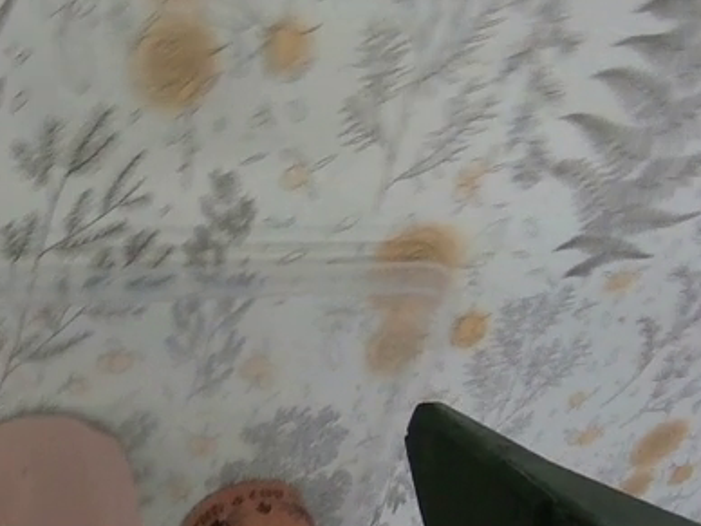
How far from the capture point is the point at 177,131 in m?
0.26

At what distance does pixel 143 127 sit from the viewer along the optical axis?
9.89 inches

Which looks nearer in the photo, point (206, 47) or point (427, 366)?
point (206, 47)

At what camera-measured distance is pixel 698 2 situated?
0.33 meters

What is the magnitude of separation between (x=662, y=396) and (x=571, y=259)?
0.506ft

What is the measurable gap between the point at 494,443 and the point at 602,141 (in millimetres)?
256

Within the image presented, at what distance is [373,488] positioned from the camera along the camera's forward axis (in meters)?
0.42

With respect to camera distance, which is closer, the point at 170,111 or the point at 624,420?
the point at 170,111

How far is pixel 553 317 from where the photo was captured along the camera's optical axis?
40.3 cm

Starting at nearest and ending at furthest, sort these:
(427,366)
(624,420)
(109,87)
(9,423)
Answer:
(109,87) < (9,423) < (427,366) < (624,420)

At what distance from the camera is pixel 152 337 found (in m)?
0.30

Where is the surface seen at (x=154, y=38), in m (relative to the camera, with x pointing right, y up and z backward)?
(-0.060, 0.069, -0.238)

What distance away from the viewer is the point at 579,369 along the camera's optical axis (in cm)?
43.8

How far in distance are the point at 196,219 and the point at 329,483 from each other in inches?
7.22

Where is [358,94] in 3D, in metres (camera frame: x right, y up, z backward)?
(0.001, 0.058, -0.283)

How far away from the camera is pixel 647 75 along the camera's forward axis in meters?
0.34

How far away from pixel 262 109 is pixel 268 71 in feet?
0.04

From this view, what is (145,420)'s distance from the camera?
322 mm

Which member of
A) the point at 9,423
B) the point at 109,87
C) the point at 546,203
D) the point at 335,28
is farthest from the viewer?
the point at 546,203

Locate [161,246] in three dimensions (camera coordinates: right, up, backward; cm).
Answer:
(-6.9, 0.6, -27.9)

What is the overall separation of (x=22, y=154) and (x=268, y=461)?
19.9 cm

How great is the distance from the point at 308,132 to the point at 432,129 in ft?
0.17

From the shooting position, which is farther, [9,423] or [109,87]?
[9,423]
